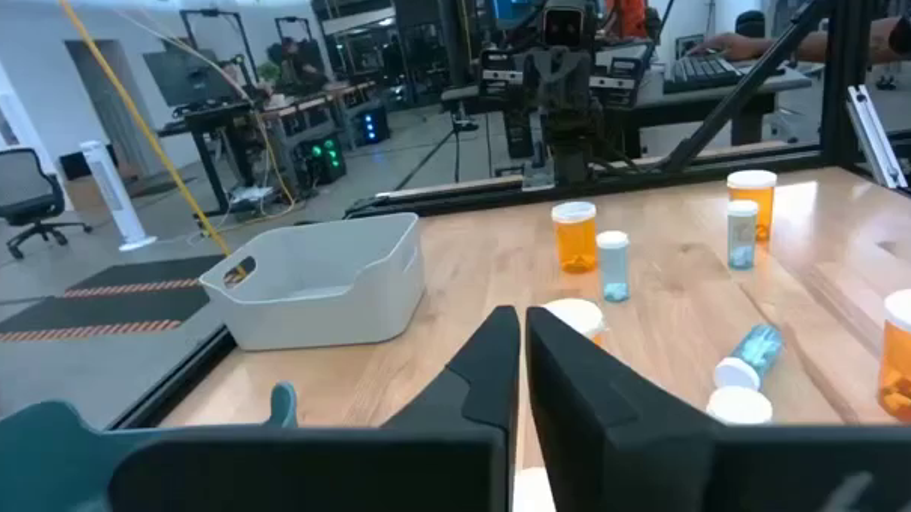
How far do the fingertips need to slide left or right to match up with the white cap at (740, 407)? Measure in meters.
Right 0.111 m

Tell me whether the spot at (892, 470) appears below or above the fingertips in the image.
Below

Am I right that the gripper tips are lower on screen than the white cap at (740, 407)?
No

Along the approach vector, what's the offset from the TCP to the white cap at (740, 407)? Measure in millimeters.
About 91 mm

